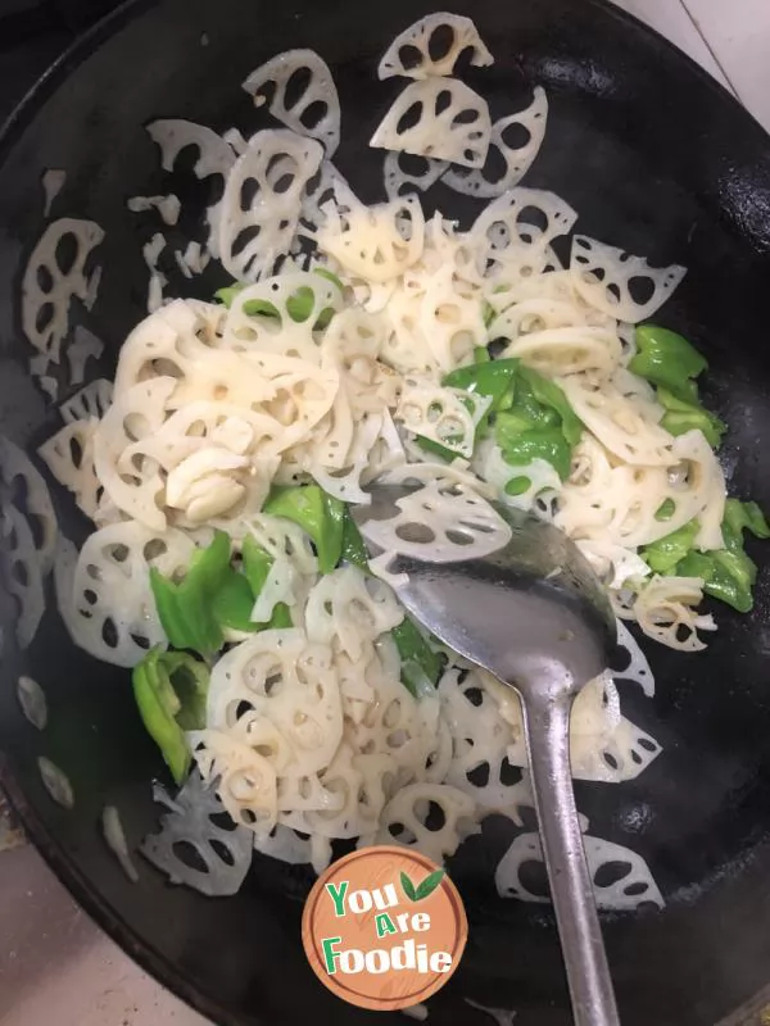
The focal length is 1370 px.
the green pepper piece at (171,703) - width: 2.5 centimetres
the green pepper piece at (171,703) end-to-end length: 4.8 centimetres
the green pepper piece at (171,703) distance to camera: 50.2 centimetres
